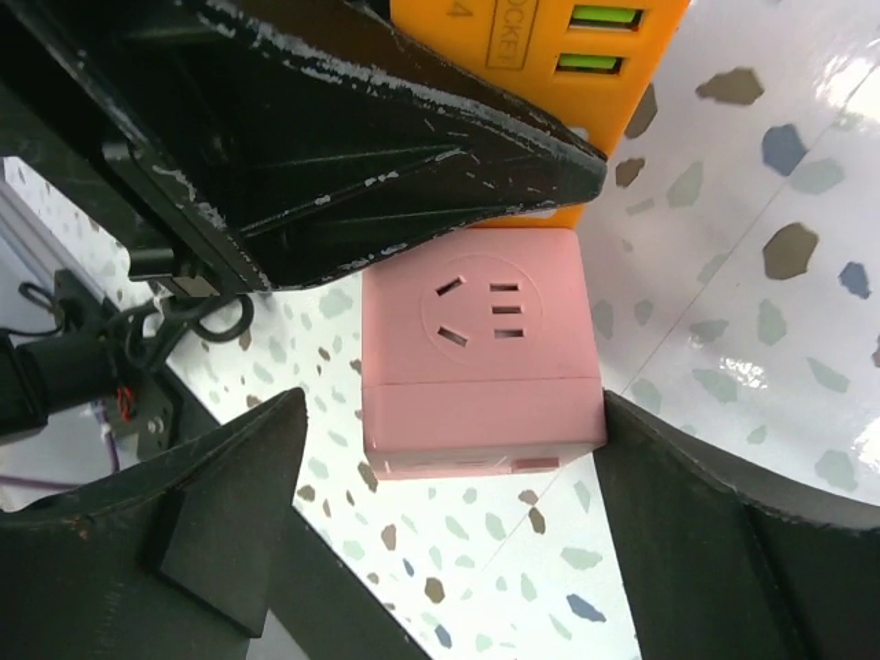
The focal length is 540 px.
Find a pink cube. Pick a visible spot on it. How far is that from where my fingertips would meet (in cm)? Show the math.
Where the fingertips would meet: pixel (445, 403), depth ~ 14.9 cm
Pink cube: pixel (480, 352), depth ~ 13.1 cm
Ahead = object depth - fingertip depth = 13.1 - 14.9 = -1.8 cm
Right of the fingertips ~ 0.9 cm
Down from the fingertips ~ -1.4 cm
Distance = sqrt(ahead**2 + right**2 + down**2) = sqrt((-1.8)**2 + 0.9**2 + (-1.4)**2) = 2.5 cm
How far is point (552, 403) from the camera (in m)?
0.129
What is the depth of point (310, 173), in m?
0.108
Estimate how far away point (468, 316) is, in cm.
13.4
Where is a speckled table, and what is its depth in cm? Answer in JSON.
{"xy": [770, 248], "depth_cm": 17.8}
